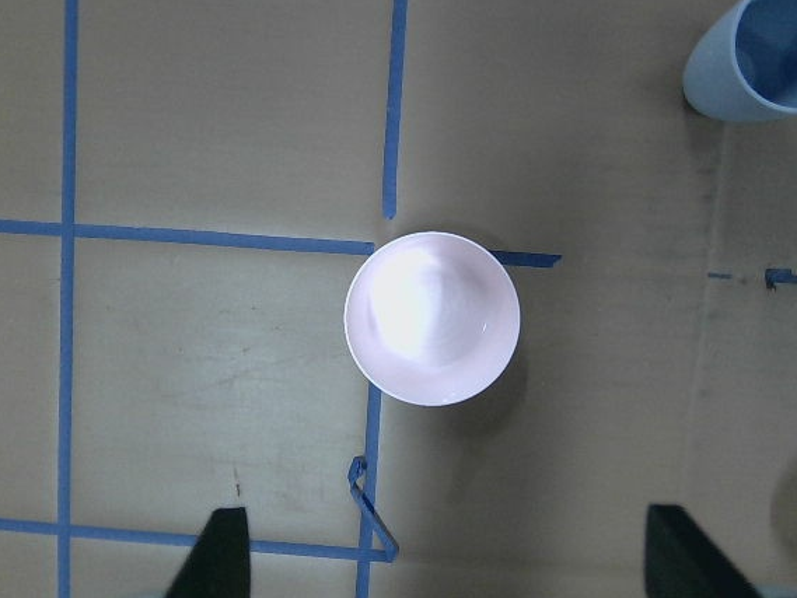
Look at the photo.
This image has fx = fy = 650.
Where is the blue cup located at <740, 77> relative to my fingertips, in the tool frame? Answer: right 176 mm; up 148 mm; forward 214 mm
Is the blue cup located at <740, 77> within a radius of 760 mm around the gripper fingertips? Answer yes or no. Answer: yes
